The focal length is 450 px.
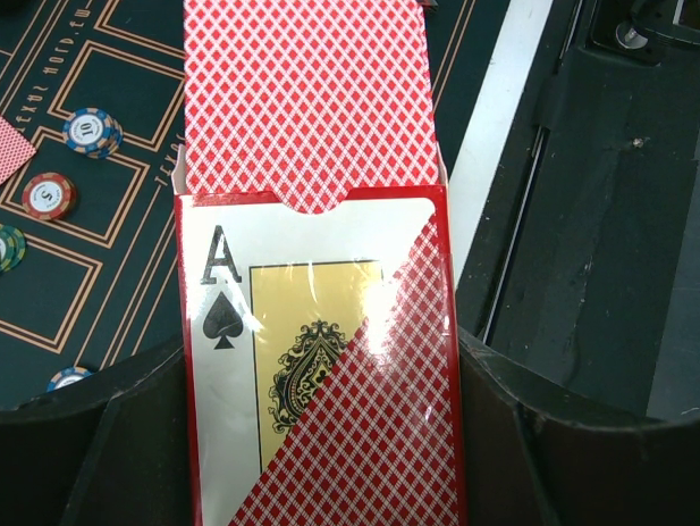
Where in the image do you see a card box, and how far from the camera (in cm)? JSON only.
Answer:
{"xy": [317, 380], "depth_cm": 10.0}

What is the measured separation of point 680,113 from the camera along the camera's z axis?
403 millimetres

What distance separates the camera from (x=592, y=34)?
1.355ft

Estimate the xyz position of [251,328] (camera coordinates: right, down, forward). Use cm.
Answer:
(-2.2, 1.5, 10.0)

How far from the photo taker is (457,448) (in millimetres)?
103

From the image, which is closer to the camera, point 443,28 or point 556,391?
point 556,391

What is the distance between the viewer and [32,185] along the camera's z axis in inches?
14.34

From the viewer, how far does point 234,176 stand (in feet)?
0.34

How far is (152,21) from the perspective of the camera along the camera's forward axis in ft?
1.35

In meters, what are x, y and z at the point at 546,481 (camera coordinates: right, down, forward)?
(0.027, 0.030, 0.060)

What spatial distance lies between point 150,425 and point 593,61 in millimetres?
475

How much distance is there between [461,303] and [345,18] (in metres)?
0.28

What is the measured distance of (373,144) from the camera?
0.11m

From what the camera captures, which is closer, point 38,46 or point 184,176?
point 184,176

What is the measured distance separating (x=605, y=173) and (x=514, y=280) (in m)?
0.13

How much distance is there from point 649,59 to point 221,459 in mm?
494

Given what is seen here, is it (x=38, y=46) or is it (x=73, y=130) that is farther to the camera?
(x=38, y=46)

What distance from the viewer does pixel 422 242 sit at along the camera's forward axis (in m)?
0.10
